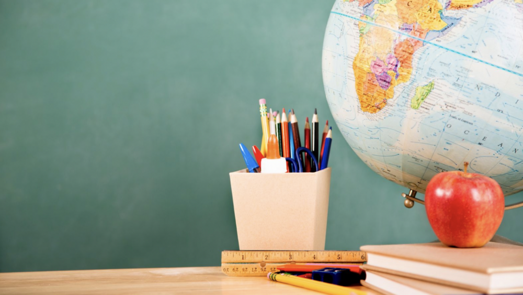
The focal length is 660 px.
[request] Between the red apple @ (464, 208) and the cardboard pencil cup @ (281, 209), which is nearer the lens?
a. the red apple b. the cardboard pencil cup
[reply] a
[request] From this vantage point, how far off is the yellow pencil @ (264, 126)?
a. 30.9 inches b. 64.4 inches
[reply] a
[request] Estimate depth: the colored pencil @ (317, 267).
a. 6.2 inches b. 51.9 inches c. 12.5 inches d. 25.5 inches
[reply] d
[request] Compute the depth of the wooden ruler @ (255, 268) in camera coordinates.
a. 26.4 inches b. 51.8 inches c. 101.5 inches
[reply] a
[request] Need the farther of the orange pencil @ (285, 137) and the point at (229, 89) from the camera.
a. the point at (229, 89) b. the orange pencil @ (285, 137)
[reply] a
